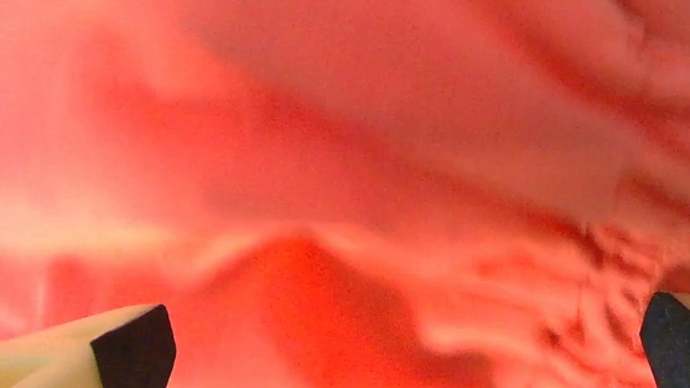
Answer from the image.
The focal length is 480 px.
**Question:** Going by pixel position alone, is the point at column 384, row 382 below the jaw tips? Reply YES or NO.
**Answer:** YES

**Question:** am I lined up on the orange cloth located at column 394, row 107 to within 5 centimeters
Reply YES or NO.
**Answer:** YES

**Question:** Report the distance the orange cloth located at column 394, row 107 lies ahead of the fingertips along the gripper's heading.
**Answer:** ~3.3 centimeters

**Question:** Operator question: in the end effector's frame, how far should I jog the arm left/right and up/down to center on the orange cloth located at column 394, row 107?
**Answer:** left: 0.3 centimeters, up: 3.2 centimeters

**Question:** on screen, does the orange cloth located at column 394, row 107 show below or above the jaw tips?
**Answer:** above

